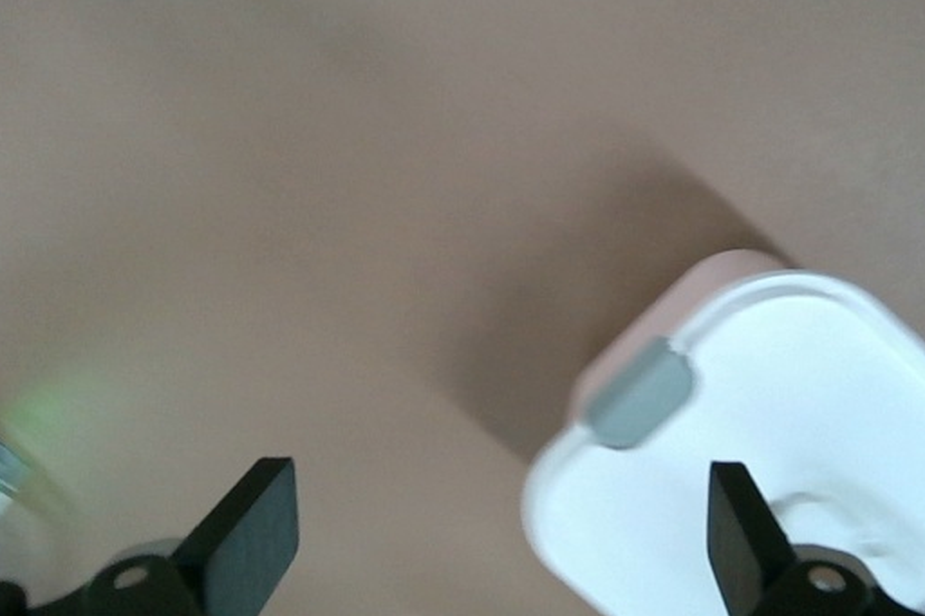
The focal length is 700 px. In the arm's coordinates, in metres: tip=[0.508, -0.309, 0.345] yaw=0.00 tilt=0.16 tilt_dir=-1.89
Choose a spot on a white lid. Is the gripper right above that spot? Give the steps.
White lid: pixel (878, 459)
Where the gripper would land: (556, 201)
Offset right in the image ~ 0.179 m
Offset up in the image ~ -0.114 m
Image right, in the arm's axes = (cos(yaw), sin(yaw)) = (cos(0.00), sin(0.00)) = (1.000, 0.000)
Image up, in the arm's axes = (-sin(yaw), cos(yaw)) = (0.000, 1.000)
Move = offset right * image right + offset up * image up = 0.179 * (1.000, 0.000) + (-0.114) * (0.000, 1.000) = (0.179, -0.114) m
Target = tip + move = (0.508, -0.309) + (0.179, -0.114) = (0.687, -0.423) m
Length of the move = sqrt(0.179**2 + (-0.114)**2) = 0.212 m
Lined up (within 0.02 m)? 0.212 >= 0.02, so no
